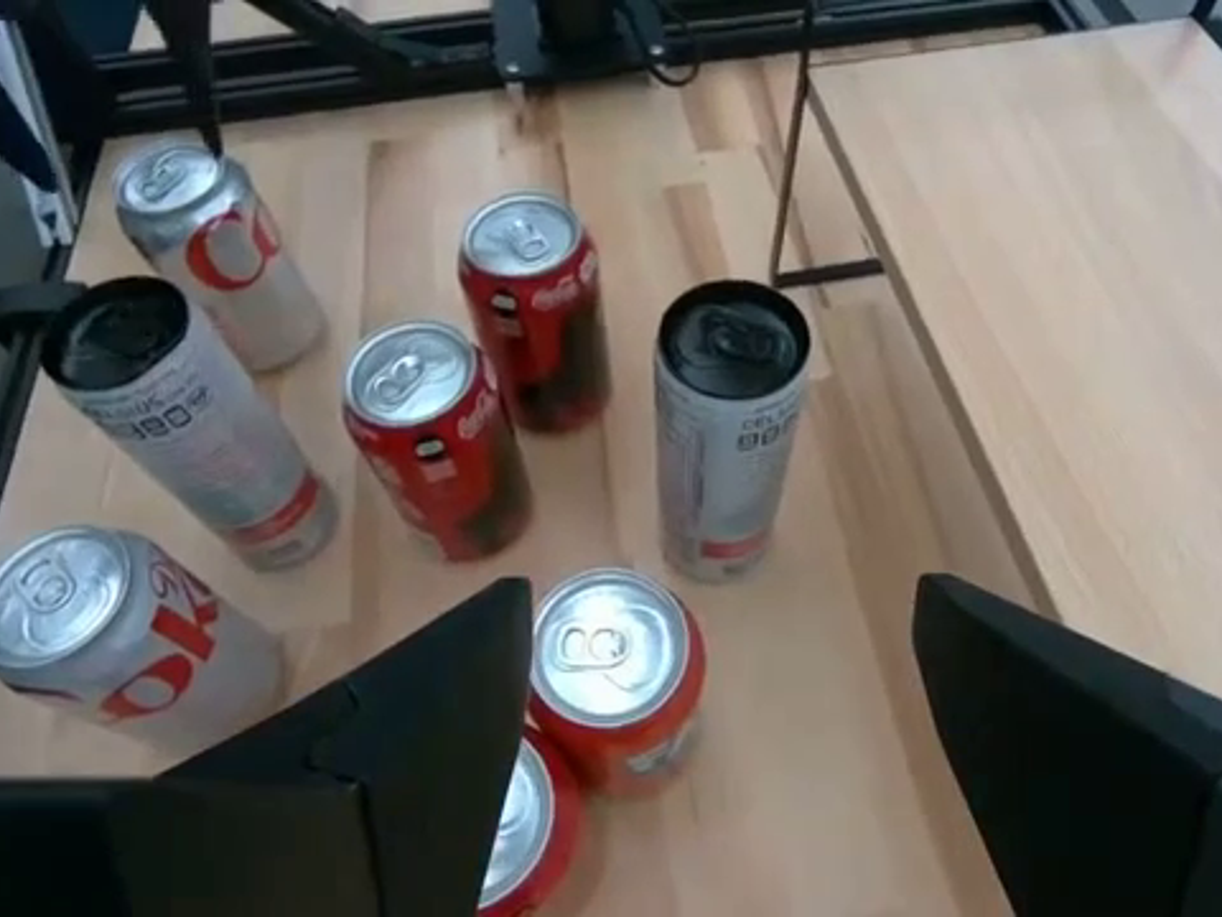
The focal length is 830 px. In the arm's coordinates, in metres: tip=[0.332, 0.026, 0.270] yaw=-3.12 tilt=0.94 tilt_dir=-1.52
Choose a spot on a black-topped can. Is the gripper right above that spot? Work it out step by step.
Black-topped can: at (731, 342)
Where the gripper would land: (706, 874)
Offset right in the image ≈ 0.011 m
Offset up in the image ≈ 0.155 m
Image right, in the arm's axes = (cos(yaw), sin(yaw)) = (cos(-3.12), sin(-3.12)) = (-1.000, -0.022)
Image up, in the arm's axes = (-sin(yaw), cos(yaw)) = (0.022, -1.000)
Move = offset right × image right + offset up × image up = 0.011 × (-1.000, -0.022) + 0.155 × (0.022, -1.000) = (-0.008, -0.155) m
New position = tip + move = (0.332, 0.026) + (-0.008, -0.155) = (0.324, -0.129) m
Distance to move = √((-0.008)² + (-0.155)²) = 0.155 m
Lined up (within 0.02 m)? 0.155 ≥ 0.02, so no
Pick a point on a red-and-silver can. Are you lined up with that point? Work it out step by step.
Red-and-silver can: at (426, 421)
Where the gripper would land: (706, 874)
Offset right in the image ≈ -0.107 m
Offset up in the image ≈ 0.145 m
Image right, in the arm's axes = (cos(yaw), sin(yaw)) = (cos(-3.12), sin(-3.12)) = (-1.000, -0.022)
Image up, in the arm's axes = (-sin(yaw), cos(yaw)) = (0.022, -1.000)
Move = offset right × image right + offset up × image up = -0.107 × (-1.000, -0.022) + 0.145 × (0.022, -1.000) = (0.110, -0.143) m
New position = tip + move = (0.332, 0.026) + (0.110, -0.143) = (0.442, -0.117) m
Distance to move = √(0.110² + (-0.143)²) = 0.180 m
Lined up (within 0.02 m)? 0.180 ≥ 0.02, so no
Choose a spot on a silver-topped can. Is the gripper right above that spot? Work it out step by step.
Silver-topped can: at (110, 638)
Where the gripper would land: (706, 874)
Offset right in the image ≈ -0.207 m
Offset up in the image ≈ 0.059 m
Image right, in the arm's axes = (cos(yaw), sin(yaw)) = (cos(-3.12), sin(-3.12)) = (-1.000, -0.022)
Image up, in the arm's axes = (-sin(yaw), cos(yaw)) = (0.022, -1.000)
Move = offset right × image right + offset up × image up = -0.207 × (-1.000, -0.022) + 0.059 × (0.022, -1.000) = (0.208, -0.054) m
New position = tip + move = (0.332, 0.026) + (0.208, -0.054) = (0.540, -0.028) m
Distance to move = √(0.208² + (-0.054)²) = 0.215 m
Lined up (within 0.02 m)? 0.215 ≥ 0.02, so no
